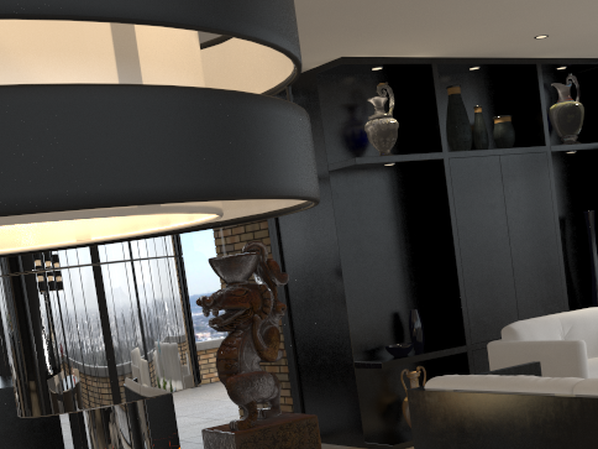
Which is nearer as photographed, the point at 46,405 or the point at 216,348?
the point at 46,405

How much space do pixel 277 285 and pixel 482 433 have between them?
3.57m

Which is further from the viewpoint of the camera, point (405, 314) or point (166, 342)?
point (405, 314)

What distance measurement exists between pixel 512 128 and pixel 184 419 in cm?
334

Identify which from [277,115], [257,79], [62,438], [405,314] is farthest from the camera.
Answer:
[62,438]

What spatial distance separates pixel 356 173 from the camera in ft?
26.2

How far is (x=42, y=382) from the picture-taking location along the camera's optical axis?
457cm

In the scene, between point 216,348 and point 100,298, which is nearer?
point 100,298

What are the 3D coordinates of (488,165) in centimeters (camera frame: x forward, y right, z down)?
(819, 142, -45)

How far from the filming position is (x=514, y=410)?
4.32 meters

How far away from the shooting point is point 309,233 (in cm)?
816

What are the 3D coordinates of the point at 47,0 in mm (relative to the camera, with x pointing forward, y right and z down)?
(592, -127, -112)

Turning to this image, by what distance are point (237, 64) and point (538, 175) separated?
771cm

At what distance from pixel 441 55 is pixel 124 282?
13.0ft

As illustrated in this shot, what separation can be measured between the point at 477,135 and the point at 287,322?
6.74ft

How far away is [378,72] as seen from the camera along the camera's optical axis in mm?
8116

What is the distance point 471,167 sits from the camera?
810 cm

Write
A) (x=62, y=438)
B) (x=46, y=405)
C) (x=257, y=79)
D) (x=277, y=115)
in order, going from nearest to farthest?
(x=277, y=115), (x=257, y=79), (x=46, y=405), (x=62, y=438)

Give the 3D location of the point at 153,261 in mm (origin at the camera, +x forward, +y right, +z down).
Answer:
(4844, -625, 167)

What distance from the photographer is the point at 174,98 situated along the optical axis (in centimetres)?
63

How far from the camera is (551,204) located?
8490 mm

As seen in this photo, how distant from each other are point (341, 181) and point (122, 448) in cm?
353

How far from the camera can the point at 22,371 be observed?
15.1ft
